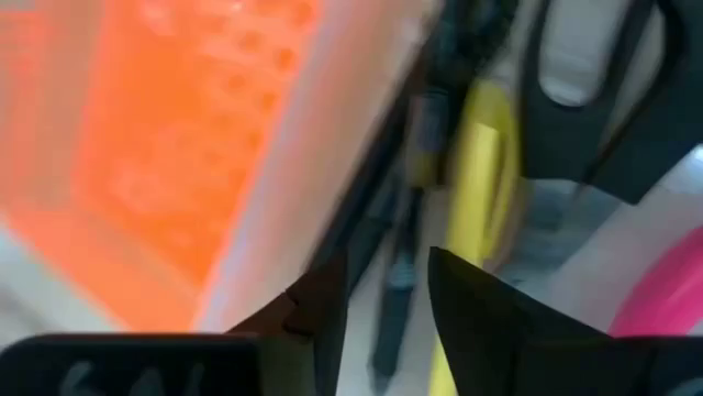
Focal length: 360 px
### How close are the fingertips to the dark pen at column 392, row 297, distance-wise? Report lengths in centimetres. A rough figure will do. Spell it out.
two centimetres

